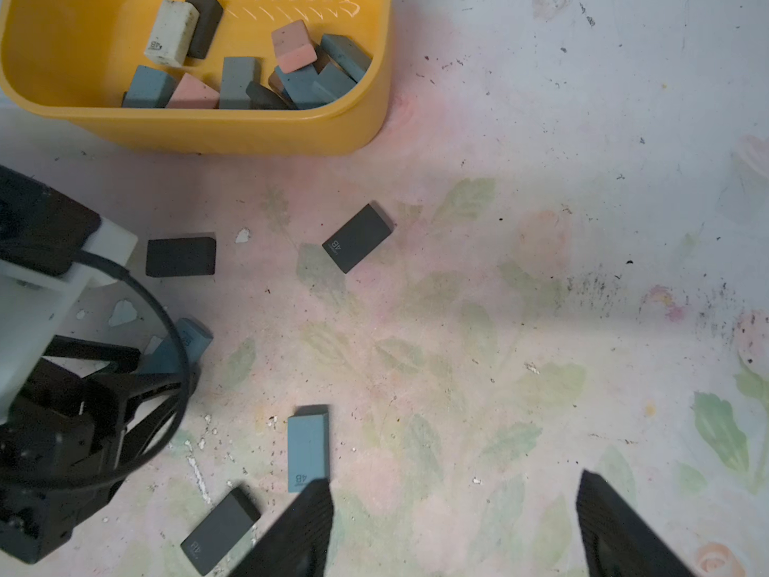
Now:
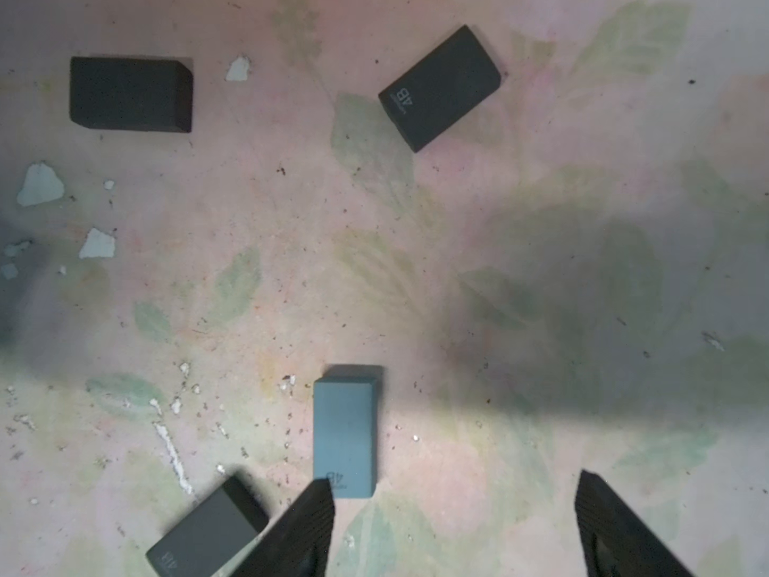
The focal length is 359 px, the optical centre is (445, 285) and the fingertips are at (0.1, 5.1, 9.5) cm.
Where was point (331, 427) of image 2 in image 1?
[298, 446]
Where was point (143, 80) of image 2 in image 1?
[188, 247]
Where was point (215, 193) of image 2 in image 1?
[228, 308]
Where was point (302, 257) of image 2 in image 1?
[281, 341]
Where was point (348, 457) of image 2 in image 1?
[309, 465]
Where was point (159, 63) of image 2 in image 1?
[197, 238]
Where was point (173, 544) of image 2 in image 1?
[198, 535]
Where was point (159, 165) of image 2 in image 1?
[195, 294]
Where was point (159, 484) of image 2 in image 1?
[189, 498]
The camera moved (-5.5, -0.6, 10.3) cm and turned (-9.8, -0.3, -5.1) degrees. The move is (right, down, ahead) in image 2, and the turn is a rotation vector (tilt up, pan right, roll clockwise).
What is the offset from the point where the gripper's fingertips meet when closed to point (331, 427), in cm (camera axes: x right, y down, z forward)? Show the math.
Same point in image 1: (298, 446)
Lens distortion: small, but non-square pixels can throw off triangulation
Estimated depth ≈ 14.6 cm
Right of the camera ≈ -4.6 cm
Down from the camera ≈ 5.4 cm
From the fingertips = (right, down, depth) − fingertips = (-4.6, 5.4, 14.6) − (0.1, 5.1, 9.5) = (-4.7, 0.3, 5.1) cm
Would the fingertips close on that exact spot? no
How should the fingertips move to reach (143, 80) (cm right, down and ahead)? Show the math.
Same point in image 1: (188, 247)
Lens distortion: small, but non-square pixels can throw off triangulation
Estimated depth ≈ 14.6 cm
Right of the camera ≈ -12.3 cm
Down from the camera ≈ -7.8 cm
From the fingertips = (right, down, depth) − fingertips = (-12.3, -7.8, 14.6) − (0.1, 5.1, 9.5) = (-12.4, -12.9, 5.1) cm
Would the fingertips close on that exact spot? no
